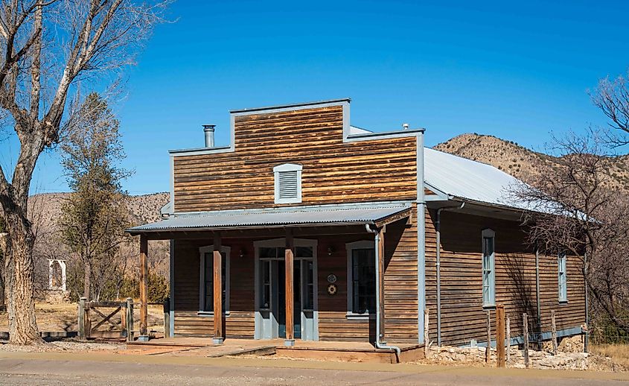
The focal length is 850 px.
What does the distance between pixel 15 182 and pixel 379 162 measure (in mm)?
9523

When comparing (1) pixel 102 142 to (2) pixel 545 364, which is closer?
(2) pixel 545 364

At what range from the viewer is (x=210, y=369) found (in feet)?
54.0

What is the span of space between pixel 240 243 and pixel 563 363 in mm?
8916

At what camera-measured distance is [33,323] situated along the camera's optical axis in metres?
22.4

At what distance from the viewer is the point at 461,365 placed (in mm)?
18422

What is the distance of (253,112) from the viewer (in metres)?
22.8

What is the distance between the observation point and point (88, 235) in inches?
1379

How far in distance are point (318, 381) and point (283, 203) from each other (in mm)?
8007

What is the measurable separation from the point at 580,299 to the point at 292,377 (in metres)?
17.3

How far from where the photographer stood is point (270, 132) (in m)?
22.7

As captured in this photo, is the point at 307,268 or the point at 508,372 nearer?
the point at 508,372

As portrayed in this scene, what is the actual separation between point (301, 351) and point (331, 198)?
4.20 metres

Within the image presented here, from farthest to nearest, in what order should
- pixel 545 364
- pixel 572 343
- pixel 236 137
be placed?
pixel 572 343
pixel 236 137
pixel 545 364

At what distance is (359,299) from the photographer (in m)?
21.3

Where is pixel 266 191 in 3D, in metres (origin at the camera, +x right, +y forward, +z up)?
(-1.30, 22.69, 0.03)

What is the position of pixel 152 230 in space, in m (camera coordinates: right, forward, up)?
(-4.10, 21.48, -0.95)

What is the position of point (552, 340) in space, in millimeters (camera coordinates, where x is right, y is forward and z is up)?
(5979, 21266, -3709)

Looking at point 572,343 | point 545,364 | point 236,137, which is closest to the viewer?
point 545,364

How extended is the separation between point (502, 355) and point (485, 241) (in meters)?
7.13

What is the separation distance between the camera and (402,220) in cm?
2047

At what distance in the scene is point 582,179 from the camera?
25.3 meters

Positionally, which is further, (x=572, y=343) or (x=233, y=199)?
(x=572, y=343)
